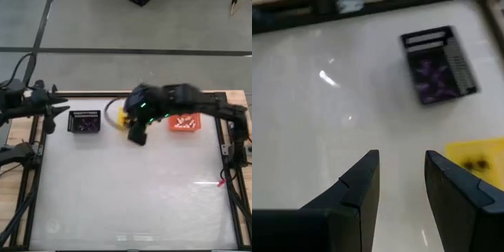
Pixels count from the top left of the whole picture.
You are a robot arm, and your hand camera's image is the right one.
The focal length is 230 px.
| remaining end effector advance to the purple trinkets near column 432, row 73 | 39 centimeters |
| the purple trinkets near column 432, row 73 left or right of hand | right |
